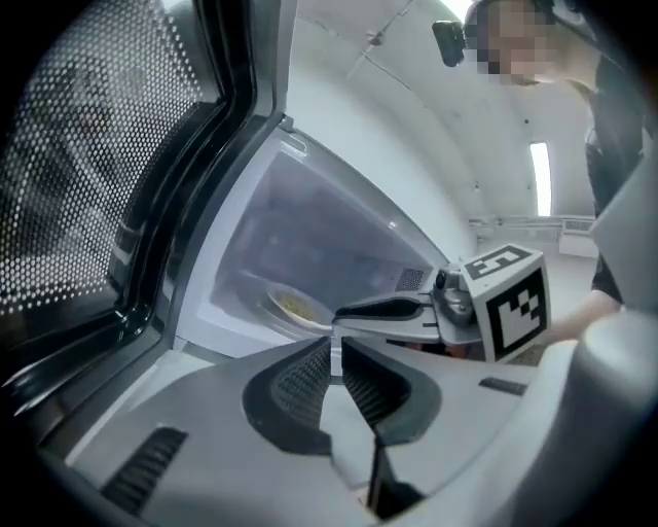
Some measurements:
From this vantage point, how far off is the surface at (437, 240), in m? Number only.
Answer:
2.017
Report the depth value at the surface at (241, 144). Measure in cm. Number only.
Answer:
8.3
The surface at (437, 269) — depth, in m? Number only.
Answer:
0.241
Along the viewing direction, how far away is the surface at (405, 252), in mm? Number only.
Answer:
239
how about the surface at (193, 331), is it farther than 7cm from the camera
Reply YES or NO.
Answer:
YES
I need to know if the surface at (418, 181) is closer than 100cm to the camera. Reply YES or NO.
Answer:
NO
